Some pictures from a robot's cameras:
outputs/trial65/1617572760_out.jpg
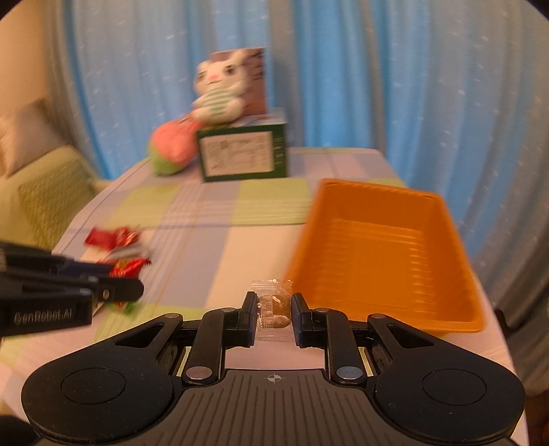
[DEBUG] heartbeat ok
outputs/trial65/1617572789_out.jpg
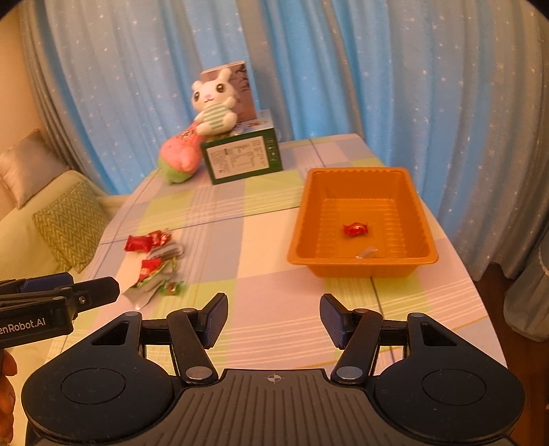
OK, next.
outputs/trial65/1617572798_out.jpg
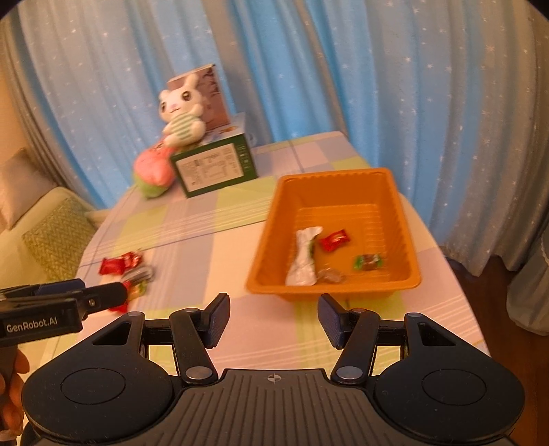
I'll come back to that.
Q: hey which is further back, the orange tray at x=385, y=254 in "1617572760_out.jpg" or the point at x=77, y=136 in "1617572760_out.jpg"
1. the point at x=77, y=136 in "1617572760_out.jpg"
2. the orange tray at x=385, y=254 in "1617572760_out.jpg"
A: 1. the point at x=77, y=136 in "1617572760_out.jpg"
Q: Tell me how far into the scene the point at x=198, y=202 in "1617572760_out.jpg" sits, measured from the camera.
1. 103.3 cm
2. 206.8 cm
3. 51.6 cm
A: 3. 51.6 cm
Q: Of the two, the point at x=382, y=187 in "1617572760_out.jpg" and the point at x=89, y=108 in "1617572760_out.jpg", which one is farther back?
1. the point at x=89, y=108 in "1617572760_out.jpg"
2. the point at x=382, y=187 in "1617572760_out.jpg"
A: 1. the point at x=89, y=108 in "1617572760_out.jpg"
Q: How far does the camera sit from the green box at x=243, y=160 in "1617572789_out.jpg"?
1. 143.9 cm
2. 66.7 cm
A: 2. 66.7 cm
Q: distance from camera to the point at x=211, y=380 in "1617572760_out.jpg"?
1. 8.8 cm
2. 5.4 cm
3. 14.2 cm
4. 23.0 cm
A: 2. 5.4 cm
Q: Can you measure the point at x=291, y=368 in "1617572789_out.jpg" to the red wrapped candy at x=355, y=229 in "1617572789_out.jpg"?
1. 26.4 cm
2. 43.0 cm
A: 1. 26.4 cm
